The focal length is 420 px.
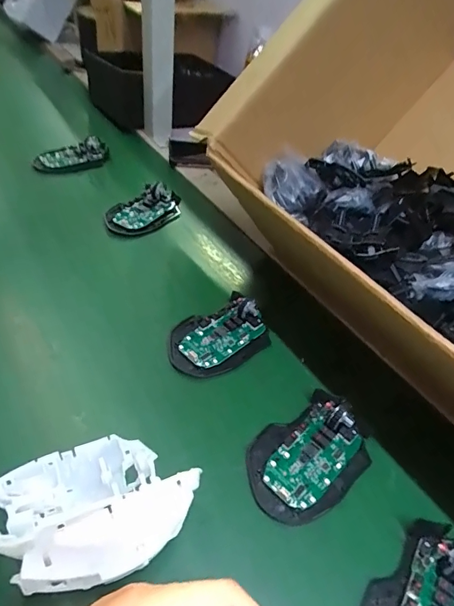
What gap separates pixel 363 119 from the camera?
494mm

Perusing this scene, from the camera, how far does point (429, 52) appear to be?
0.47 meters

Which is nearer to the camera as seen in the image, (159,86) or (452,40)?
(452,40)

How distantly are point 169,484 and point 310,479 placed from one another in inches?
4.61

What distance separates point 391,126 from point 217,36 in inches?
18.70

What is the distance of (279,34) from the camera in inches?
19.17

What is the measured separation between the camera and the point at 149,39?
627mm

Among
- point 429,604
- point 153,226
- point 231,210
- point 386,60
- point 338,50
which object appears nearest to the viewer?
point 429,604

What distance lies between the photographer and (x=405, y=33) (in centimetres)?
43.9

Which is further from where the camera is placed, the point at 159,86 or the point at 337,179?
the point at 159,86

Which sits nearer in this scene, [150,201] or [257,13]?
[150,201]

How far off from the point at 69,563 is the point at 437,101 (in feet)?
1.96

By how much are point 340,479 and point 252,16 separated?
785 mm

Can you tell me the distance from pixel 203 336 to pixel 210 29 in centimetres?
64.7

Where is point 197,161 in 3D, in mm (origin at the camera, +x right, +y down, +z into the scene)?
(-47, -229, 675)

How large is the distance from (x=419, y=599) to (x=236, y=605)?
0.16m

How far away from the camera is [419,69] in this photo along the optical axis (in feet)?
1.57

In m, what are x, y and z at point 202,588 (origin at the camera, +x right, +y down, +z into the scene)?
(-0.010, 0.122, 0.179)

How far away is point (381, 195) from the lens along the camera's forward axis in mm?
443

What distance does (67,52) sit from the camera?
1.16 metres

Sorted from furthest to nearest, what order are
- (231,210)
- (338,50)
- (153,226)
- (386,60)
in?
(231,210), (153,226), (386,60), (338,50)

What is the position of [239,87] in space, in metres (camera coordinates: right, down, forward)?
(0.015, -0.275, 0.535)

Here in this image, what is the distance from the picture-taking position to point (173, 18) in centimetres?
62.7
